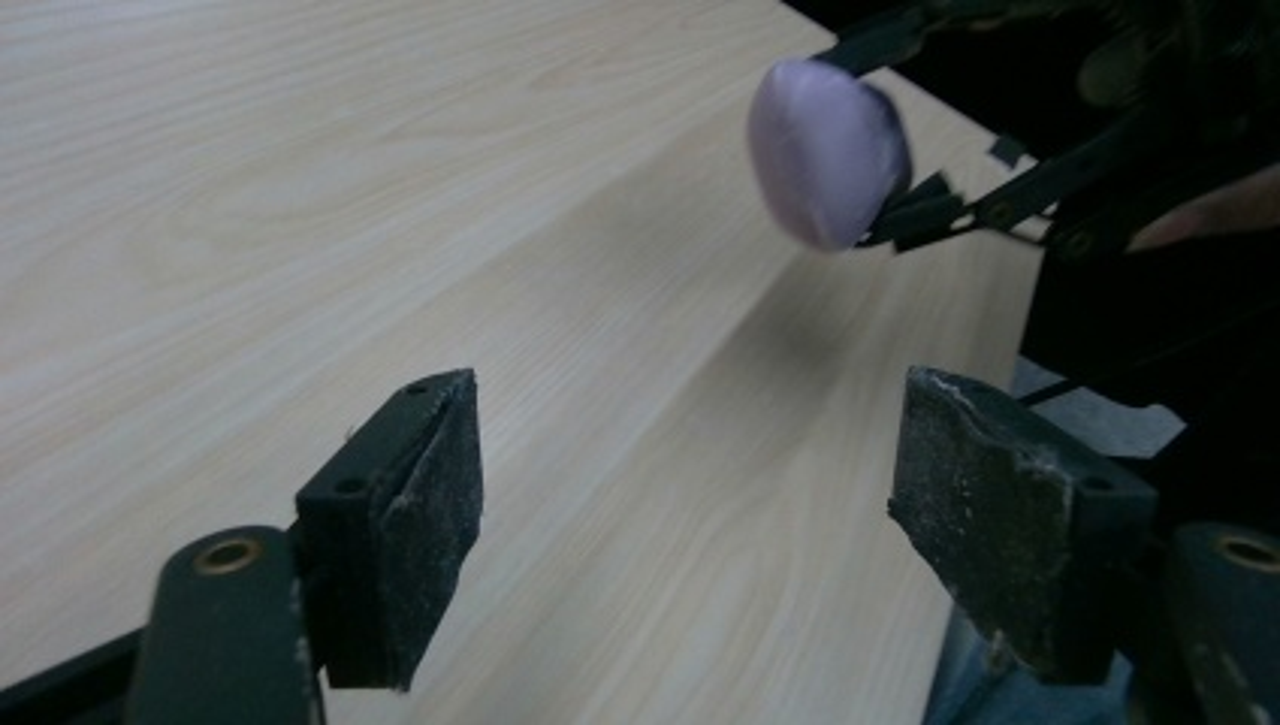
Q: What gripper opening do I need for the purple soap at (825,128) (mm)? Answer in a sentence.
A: The purple soap at (825,128) measures 45 mm across.
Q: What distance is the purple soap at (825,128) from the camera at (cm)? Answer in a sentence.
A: Looking through the camera, the purple soap at (825,128) is about 16.7 cm away.
